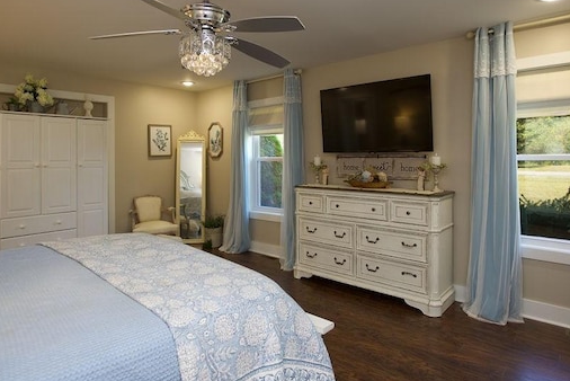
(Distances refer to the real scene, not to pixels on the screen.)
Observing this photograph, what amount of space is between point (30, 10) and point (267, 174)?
3290mm

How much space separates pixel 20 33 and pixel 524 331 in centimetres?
489

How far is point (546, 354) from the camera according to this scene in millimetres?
2559

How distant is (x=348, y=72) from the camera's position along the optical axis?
13.4 feet

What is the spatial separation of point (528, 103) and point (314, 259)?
2.52 metres

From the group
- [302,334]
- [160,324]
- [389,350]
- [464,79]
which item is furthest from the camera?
[464,79]

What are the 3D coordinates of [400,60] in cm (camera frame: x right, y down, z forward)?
(120, -136, 368)

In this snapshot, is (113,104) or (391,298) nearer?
(391,298)

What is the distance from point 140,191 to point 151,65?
191 cm

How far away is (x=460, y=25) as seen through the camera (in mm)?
3000

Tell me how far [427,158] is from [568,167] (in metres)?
1.13

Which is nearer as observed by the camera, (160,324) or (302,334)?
(160,324)

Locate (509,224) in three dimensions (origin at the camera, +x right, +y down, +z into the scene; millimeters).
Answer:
(1872, 282, 3015)

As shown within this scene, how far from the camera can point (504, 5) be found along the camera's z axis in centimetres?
259

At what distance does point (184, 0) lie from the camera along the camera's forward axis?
2476 millimetres

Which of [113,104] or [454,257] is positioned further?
[113,104]

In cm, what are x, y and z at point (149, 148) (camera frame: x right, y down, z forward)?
(-202, -63, 530)

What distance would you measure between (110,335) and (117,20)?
8.37ft

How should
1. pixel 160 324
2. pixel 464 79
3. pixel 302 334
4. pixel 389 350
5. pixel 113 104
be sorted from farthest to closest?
pixel 113 104, pixel 464 79, pixel 389 350, pixel 302 334, pixel 160 324

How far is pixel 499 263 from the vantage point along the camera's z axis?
3.07 m

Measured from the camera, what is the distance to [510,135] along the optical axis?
2967mm

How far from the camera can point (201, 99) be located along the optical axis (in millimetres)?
5818

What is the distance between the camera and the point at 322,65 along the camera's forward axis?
430 cm
